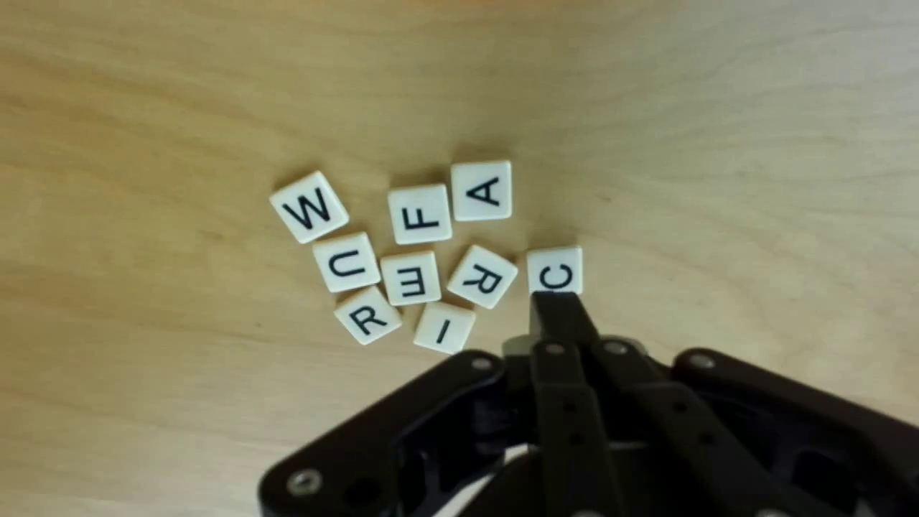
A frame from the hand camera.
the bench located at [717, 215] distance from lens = 0.18 m
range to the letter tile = 0.18 m
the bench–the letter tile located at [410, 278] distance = 0.11 m
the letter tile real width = 0.02 m
